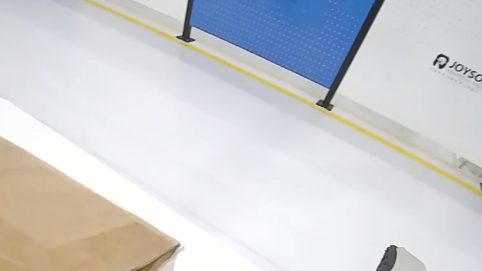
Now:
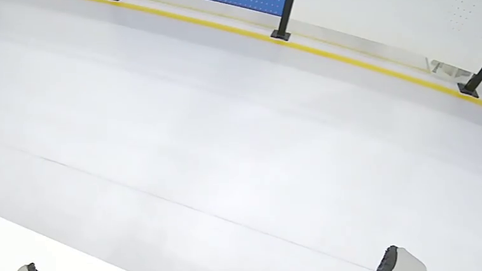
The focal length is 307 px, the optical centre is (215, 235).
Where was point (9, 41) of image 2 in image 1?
[86, 50]
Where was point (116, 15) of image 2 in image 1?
[184, 54]
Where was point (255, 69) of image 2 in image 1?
[297, 127]
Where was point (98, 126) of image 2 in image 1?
[146, 139]
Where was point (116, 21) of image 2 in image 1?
[183, 59]
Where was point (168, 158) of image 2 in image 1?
[203, 181]
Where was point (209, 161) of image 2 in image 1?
[240, 193]
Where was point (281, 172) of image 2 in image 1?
[304, 219]
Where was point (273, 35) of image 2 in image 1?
[318, 103]
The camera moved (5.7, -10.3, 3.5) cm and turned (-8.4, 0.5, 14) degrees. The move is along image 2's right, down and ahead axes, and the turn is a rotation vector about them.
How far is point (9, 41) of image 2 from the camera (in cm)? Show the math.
Same point in image 1: (86, 50)
Lens distortion: too large to triangulate
Estimated depth ≈ 195.6 cm
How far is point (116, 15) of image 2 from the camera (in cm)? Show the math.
Same point in image 1: (184, 54)
Lens distortion: too large to triangulate
Estimated depth ≈ 231.9 cm
